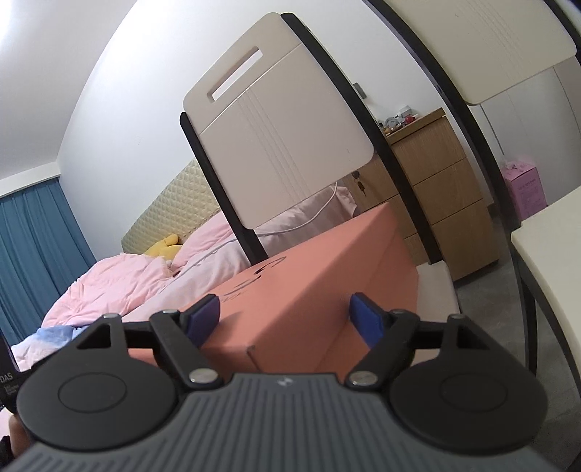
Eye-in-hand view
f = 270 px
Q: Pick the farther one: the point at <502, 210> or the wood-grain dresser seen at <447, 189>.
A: The wood-grain dresser seen at <447, 189>.
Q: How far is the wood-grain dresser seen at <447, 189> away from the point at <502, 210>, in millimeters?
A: 512mm.
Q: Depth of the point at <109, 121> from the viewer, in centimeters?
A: 183.9cm.
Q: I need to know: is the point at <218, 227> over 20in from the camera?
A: Yes.
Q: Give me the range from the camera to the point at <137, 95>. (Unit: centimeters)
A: 163.4cm.
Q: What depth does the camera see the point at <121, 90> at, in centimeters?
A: 168.6cm.
